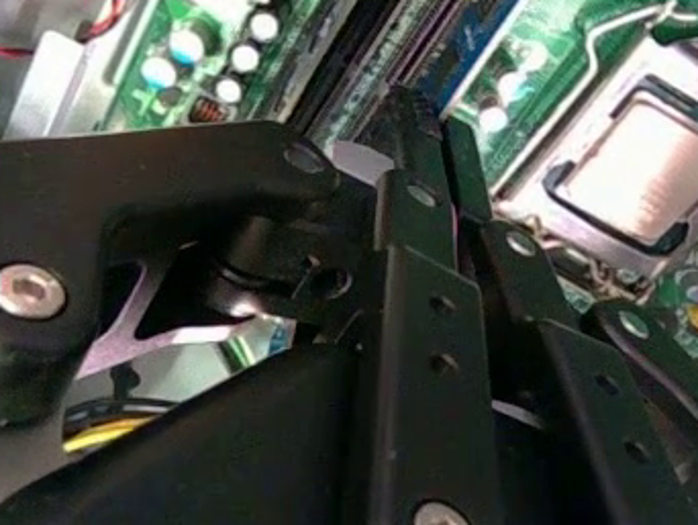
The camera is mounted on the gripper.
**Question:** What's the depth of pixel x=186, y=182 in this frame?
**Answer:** 100 millimeters

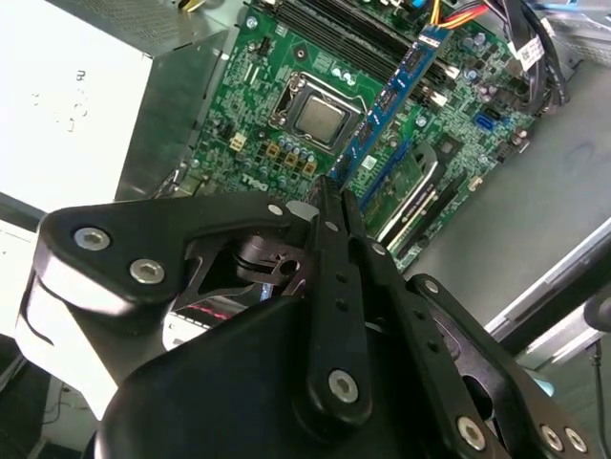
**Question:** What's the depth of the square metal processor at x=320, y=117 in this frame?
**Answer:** 317 millimeters

